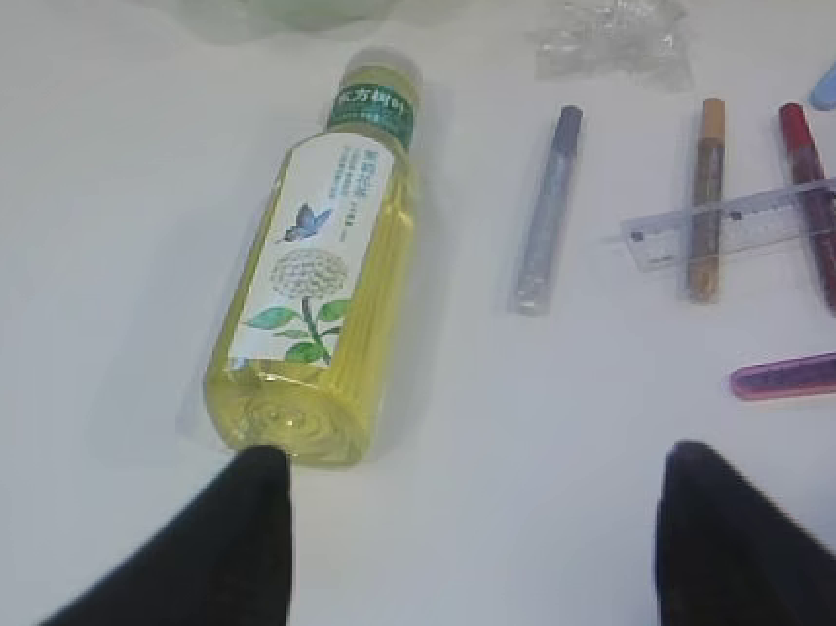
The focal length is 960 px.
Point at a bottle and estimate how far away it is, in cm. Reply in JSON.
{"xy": [297, 365], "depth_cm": 34.3}
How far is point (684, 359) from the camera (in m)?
0.421
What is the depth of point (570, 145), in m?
0.487
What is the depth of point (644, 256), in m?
0.454
